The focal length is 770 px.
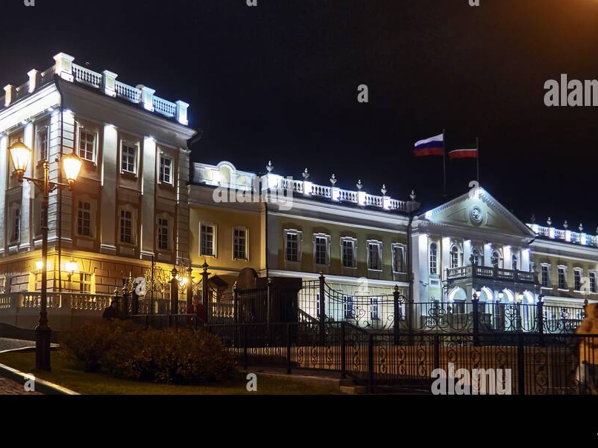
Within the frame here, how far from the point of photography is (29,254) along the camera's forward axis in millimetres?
35145

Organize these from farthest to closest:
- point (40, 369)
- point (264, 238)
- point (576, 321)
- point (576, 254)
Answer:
point (576, 254), point (264, 238), point (576, 321), point (40, 369)

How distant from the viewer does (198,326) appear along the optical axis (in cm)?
1958

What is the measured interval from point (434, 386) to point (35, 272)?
988 inches

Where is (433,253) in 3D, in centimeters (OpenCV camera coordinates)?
(931, 205, 5378)

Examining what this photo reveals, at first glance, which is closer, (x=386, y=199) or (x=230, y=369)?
(x=230, y=369)

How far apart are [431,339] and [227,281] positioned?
24.2 m

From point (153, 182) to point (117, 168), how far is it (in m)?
2.38

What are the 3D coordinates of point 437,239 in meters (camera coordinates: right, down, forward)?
(9.59, 1.08, 53.93)

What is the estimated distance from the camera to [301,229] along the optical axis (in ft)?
154

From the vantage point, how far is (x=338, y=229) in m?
49.4

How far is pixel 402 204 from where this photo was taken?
53529mm

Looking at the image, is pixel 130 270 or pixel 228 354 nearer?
pixel 228 354

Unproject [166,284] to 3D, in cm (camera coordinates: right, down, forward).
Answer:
(-434, 199, 2490)

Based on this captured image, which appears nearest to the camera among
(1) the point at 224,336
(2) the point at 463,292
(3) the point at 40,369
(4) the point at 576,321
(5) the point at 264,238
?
(3) the point at 40,369

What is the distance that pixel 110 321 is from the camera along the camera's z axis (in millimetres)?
19210

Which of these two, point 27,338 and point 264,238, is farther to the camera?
point 264,238

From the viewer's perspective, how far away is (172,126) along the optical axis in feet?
132

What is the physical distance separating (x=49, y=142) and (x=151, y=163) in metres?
5.82

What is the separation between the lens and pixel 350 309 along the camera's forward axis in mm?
23445

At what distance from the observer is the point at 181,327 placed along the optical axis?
61.5 feet

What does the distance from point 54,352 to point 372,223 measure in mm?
32584

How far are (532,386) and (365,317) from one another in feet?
36.7
